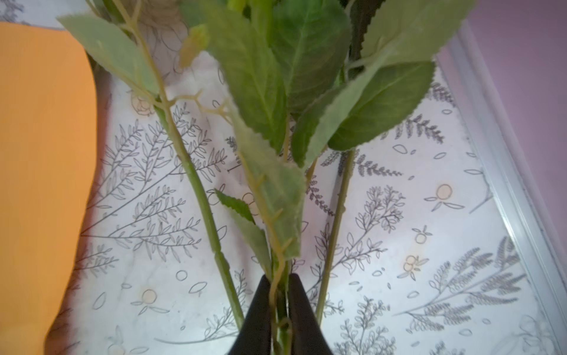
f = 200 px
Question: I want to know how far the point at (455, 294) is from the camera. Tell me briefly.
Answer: The point at (455, 294) appears at a camera distance of 11 cm.

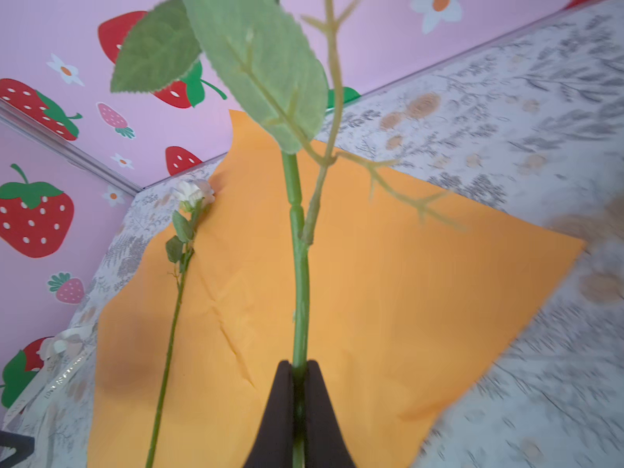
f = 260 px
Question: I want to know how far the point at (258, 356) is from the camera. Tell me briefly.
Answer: The point at (258, 356) appears at a camera distance of 30 cm.

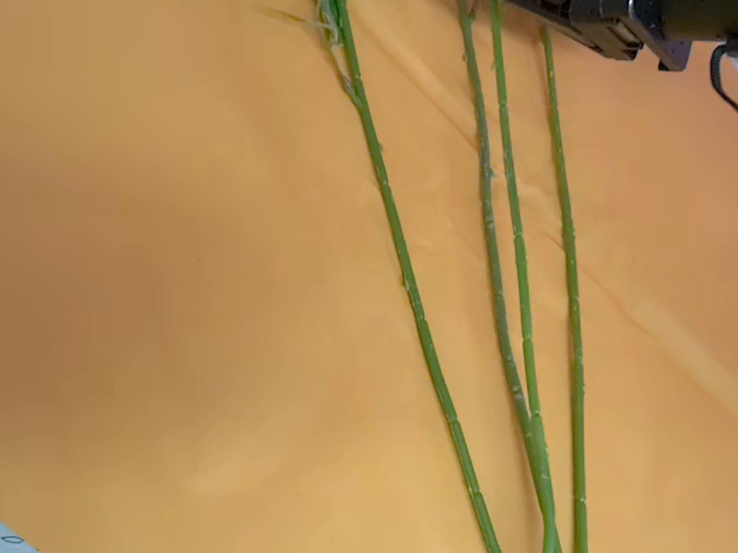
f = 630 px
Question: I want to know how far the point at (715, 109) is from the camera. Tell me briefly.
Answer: The point at (715, 109) appears at a camera distance of 50 cm.

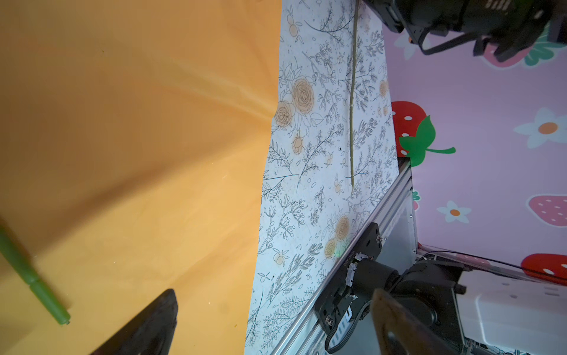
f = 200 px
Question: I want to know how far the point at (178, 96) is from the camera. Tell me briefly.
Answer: The point at (178, 96) appears at a camera distance of 15 cm.

